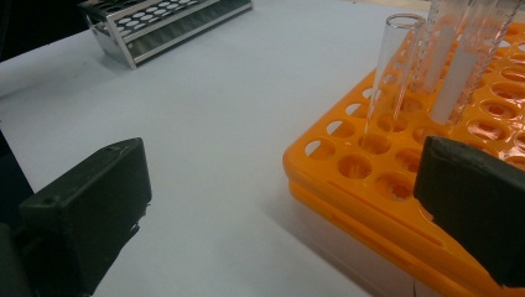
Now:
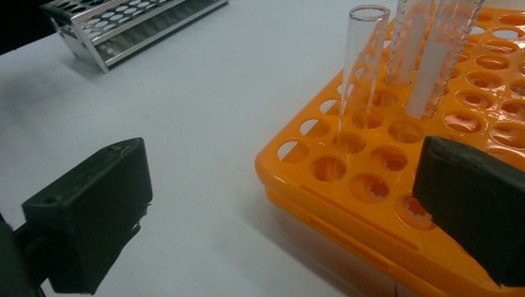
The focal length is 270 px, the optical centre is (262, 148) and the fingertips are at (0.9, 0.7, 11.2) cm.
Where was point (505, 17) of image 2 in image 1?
out of view
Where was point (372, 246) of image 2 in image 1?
[395, 242]
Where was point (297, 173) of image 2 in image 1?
[324, 170]
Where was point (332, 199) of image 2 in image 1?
[358, 195]
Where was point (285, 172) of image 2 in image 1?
[312, 168]
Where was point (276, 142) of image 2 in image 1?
[304, 140]
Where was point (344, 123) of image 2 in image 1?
[370, 126]
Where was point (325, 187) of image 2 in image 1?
[351, 184]
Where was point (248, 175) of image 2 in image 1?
[270, 171]
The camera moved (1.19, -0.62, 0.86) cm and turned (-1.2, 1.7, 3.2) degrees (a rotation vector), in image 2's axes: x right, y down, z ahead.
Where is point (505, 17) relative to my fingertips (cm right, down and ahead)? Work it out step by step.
Match in image 1: out of view, so can't triangulate
Depth ≈ 21.6 cm
Right of the camera ≈ 19.6 cm
Down from the camera ≈ -10.5 cm
Offset = (right, down, depth) - fingertips = (19.6, -10.5, 21.6) - (0.9, 0.7, 11.2) = (18.7, -11.2, 10.4) cm
If I closed now, would that point be between the fingertips? no
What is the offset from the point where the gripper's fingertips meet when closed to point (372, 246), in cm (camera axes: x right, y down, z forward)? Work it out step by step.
Match in image 1: (395, 242)
Lens distortion: small
Corrected for the turn = (395, 242) rotated by (1.2, -1.7, -3.2) degrees = (389, 227)
Parallax in y = 227 - 246 = -19 px
Pixels from centre = 227 - 148 = 79 px
Depth = (focal length * move down - pixels from centre * move ahead) / parallax = (270 * (-0.62) - 79 * 0.86) / (-19) = (-167.4 - 67.94) / (-19) = -235.34 / (-19) = 12.4 cm
Right of the camera = (x - centre x) * depth / focal length = (372 - 262) * 12.4 / 270 = 5.1 cm
Down from the camera = (y - centre y) * depth / focal length = (246 - 148) * 12.4 / 270 = 4.5 cm
Offset = (right, down, depth) - fingertips = (5.1, 4.5, 12.4) - (0.9, 0.7, 11.2) = (4.2, 3.8, 1.2) cm
If I closed now, would that point be between the fingertips? no
